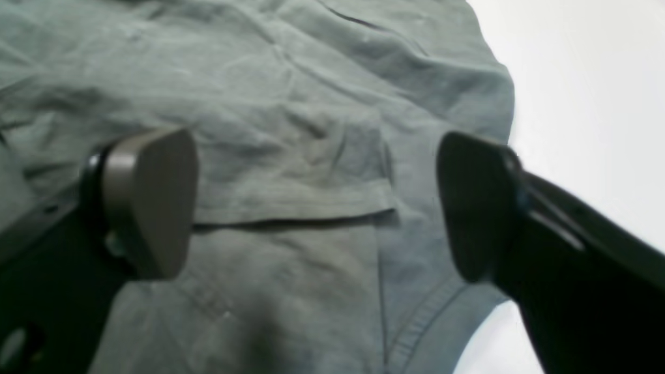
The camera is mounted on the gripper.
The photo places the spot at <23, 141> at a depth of 0.131m.
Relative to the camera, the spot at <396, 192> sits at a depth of 0.207m.
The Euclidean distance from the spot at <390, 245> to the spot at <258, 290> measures 0.073m.
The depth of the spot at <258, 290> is 0.167m.
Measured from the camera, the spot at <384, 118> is 0.225m away.
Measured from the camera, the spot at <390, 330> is 0.177m away.
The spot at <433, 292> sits 0.189m from the camera.
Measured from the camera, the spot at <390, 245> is 0.193m away.
